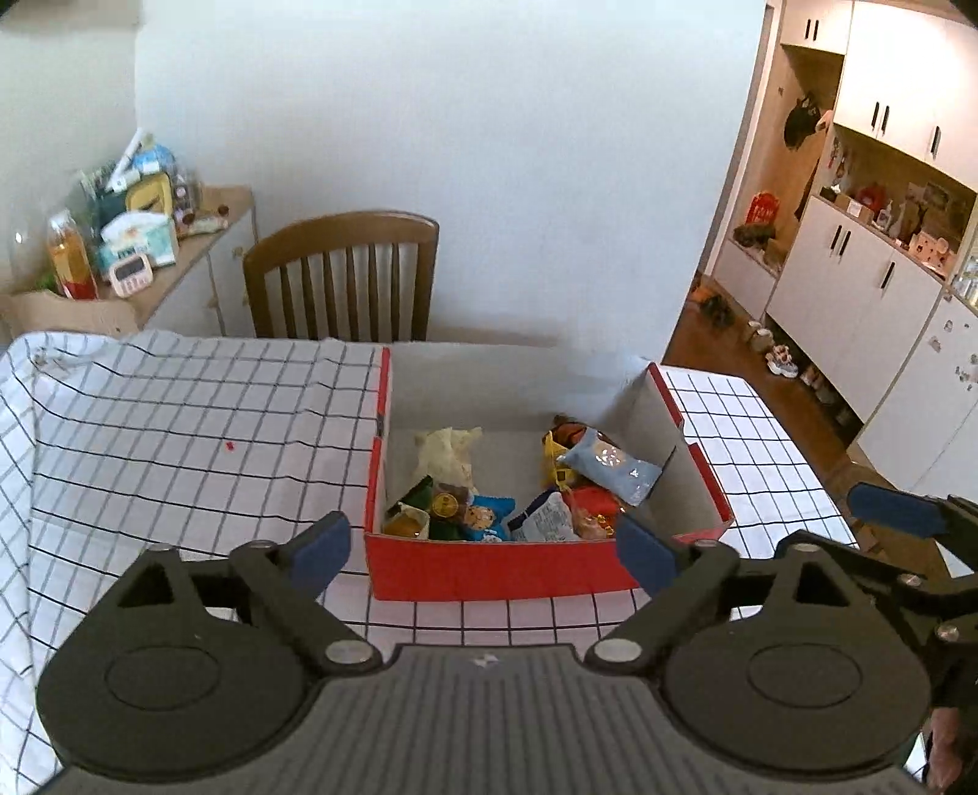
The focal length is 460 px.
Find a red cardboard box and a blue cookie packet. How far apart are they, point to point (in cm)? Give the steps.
Red cardboard box: pixel (504, 390), depth ≈ 47.8 cm
Blue cookie packet: pixel (626, 476), depth ≈ 38.5 cm
Gap in the image plane ≈ 12.9 cm
Depth gap = 47.8 − 38.5 = 9.3 cm
Straight-line distance = √(gap in the image plane² + depth gap²) = √(12.9² + 9.3²) = 15.9 cm
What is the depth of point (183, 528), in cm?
35.8
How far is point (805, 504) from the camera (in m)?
0.479
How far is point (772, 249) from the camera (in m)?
2.283
